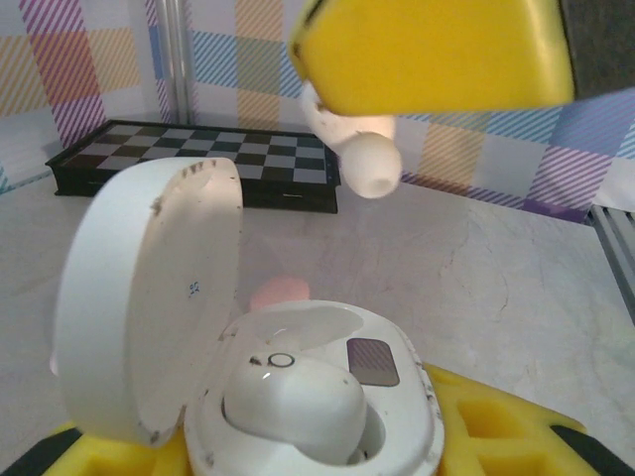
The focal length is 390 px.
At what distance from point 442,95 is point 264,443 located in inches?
2.17

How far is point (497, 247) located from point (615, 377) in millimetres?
183

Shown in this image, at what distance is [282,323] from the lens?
0.084 m

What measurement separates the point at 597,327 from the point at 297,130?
0.540 m

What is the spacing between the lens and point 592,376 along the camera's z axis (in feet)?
1.012

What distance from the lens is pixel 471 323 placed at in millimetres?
349

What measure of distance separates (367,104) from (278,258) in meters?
0.350

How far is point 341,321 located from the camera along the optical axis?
0.086m

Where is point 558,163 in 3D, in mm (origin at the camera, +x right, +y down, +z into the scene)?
(366, -113, 574)

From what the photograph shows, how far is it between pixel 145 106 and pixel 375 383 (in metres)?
0.758

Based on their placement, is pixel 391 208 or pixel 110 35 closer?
pixel 391 208

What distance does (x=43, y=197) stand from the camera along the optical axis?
478 millimetres

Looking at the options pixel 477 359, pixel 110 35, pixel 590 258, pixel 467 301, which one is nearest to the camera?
pixel 477 359

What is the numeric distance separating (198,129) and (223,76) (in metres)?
0.169

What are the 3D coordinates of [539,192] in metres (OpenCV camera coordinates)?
(0.355, -0.072, 0.603)

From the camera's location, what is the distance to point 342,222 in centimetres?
48.3

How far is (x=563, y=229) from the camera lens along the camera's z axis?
0.510 metres

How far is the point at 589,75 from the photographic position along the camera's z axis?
0.167 ft

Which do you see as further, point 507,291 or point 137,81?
point 137,81

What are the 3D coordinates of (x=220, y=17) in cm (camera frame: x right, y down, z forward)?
(-15.6, -38.1, 66.3)

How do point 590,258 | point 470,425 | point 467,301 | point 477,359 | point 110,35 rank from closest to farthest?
point 470,425 < point 477,359 < point 467,301 < point 590,258 < point 110,35

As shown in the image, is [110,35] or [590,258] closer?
[590,258]

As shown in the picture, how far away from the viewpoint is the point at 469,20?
5.0 cm
